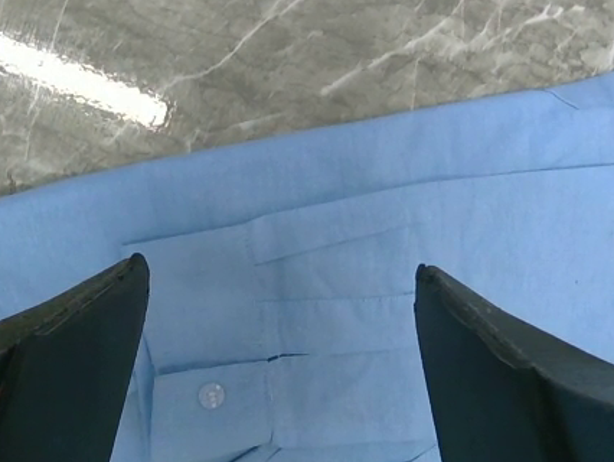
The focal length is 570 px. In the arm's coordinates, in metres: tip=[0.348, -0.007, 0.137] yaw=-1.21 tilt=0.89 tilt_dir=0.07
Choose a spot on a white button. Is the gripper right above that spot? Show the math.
White button: at (212, 394)
Going straight down, the gripper lands at: (206, 234)
Error right in the image: about 0.003 m
Error up in the image: about -0.077 m
Image right, in the arm's axes = (cos(yaw), sin(yaw)) = (cos(-1.21), sin(-1.21)) = (0.353, -0.936)
Image up, in the arm's axes = (-sin(yaw), cos(yaw)) = (0.936, 0.353)
Move = error right * image right + error up * image up = 0.003 * (0.353, -0.936) + (-0.077) * (0.936, 0.353) = (-0.071, -0.030) m
Target = tip + move = (0.348, -0.007) + (-0.071, -0.030) = (0.277, -0.037) m
Distance to move = sqrt((-0.071)^2 + (-0.030)^2) = 0.077 m
Lined up (within 0.02 m)? 0.077 >= 0.02, so no
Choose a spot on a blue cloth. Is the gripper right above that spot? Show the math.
Blue cloth: at (590, 204)
Going straight down, the gripper lands at: (206, 234)
Error right in the image: about 0.225 m
Error up in the image: about 0.013 m
Image right, in the arm's axes = (cos(yaw), sin(yaw)) = (cos(-1.21), sin(-1.21)) = (0.353, -0.936)
Image up, in the arm's axes = (-sin(yaw), cos(yaw)) = (0.936, 0.353)
Move = error right * image right + error up * image up = 0.225 * (0.353, -0.936) + 0.013 * (0.936, 0.353) = (0.092, -0.206) m
Target = tip + move = (0.348, -0.007) + (0.092, -0.206) = (0.440, -0.213) m
Distance to move = sqrt(0.092^2 + (-0.206)^2) = 0.226 m
Lined up (within 0.02 m)? 0.226 >= 0.02, so no
